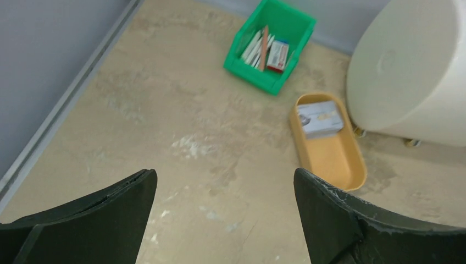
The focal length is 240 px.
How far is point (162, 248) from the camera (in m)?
0.350
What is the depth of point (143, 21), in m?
0.505
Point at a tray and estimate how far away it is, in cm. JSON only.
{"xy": [331, 157], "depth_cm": 45.4}
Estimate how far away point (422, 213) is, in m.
0.444
